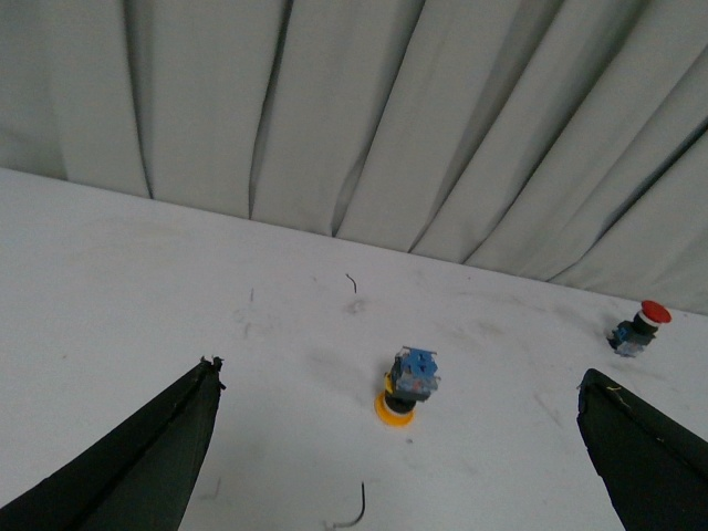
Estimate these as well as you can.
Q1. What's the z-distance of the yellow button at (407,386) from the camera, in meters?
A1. 0.368 meters

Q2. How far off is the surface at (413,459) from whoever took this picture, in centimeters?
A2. 38.3 centimeters

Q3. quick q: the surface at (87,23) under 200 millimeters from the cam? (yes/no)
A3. no

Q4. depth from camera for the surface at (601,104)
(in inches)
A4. 17.7 inches

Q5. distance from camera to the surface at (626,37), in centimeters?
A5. 43.3 centimeters

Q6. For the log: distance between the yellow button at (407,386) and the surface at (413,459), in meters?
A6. 0.070 meters

